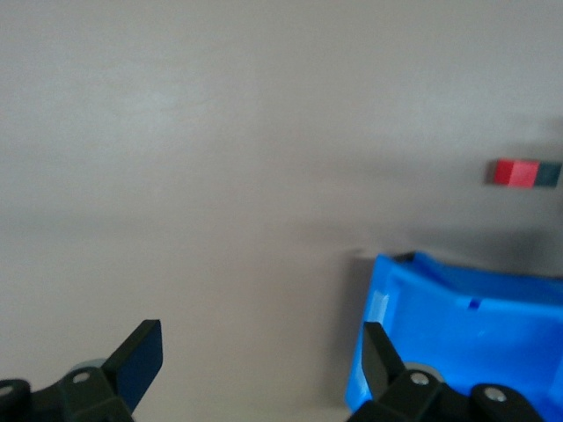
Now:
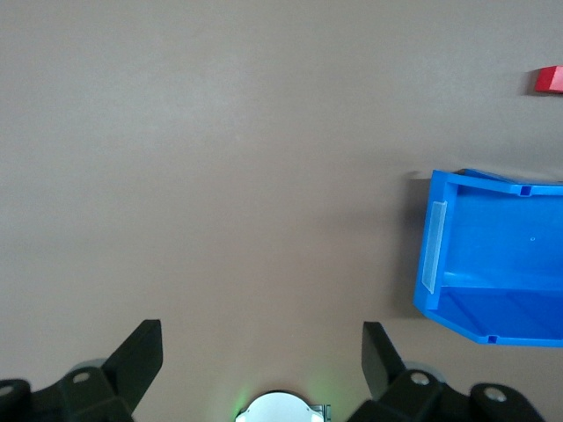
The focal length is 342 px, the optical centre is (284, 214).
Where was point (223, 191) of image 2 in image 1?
[134, 250]
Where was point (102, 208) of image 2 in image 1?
out of view
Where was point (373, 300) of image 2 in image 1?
[301, 387]
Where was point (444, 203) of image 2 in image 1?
[386, 297]
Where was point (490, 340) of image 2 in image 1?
out of view
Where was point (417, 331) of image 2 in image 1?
out of view
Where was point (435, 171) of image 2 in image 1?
[379, 256]
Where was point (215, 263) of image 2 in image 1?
[119, 331]
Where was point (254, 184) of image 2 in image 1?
[172, 245]
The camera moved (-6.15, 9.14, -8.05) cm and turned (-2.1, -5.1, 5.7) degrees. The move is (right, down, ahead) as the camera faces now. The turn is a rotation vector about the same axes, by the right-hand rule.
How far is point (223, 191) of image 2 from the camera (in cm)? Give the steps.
In image 1: (134, 250)
Lens distortion: small
With the camera's turn undone = (134, 250) rotated by (2.1, 5.1, -5.7) degrees = (173, 249)
Disparity in y = 249 - 191 = 58 px
Pixels from centre = 249 - 214 = 35 px
Depth = (focal length · move down - pixels from centre · move ahead) / disparity = (342 · 9.14 - 35 · (-8.05)) / 58 = (3125.88 - (-281.75)) / 58 = 3407.63 / 58 = 58.8 cm
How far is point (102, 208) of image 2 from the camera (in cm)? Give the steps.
In image 1: out of view, so can't triangulate
Depth by eye ≈ 60.1 cm
